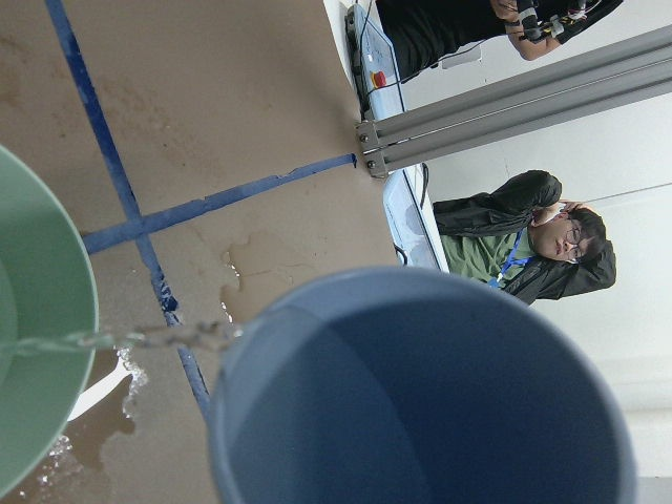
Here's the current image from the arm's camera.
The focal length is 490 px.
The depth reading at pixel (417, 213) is 104.0 centimeters.
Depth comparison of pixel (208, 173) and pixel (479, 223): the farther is pixel (479, 223).
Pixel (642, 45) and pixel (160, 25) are 43.0 centimeters apart.
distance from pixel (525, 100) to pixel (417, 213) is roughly 53.6 centimeters
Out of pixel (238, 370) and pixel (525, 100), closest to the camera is pixel (238, 370).
